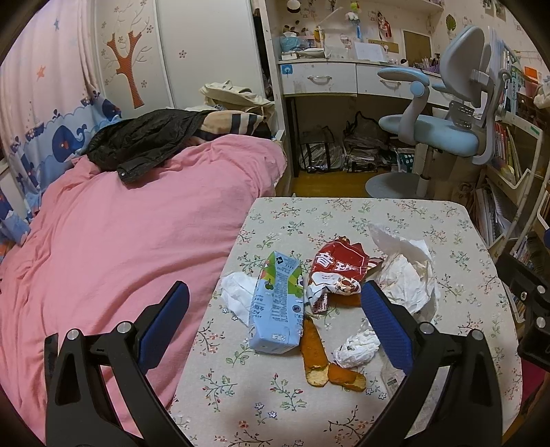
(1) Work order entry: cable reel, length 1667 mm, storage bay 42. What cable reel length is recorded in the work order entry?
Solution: The recorded cable reel length is 1667 mm.
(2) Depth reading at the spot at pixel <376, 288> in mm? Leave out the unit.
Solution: 97
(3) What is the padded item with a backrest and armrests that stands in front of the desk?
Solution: It is a swivel chair.
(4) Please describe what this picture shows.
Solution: The picture shows a bedroom with a bed on the left, a desk area with a swivel chair in the background, and a speckled surface in the foreground holding several packages and other small items, with dark gripper parts at the edges.
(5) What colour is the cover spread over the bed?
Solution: The cover is pink.
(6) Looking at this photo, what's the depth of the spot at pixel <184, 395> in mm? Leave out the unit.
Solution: 175
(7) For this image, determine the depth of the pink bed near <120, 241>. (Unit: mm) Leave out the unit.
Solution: 313
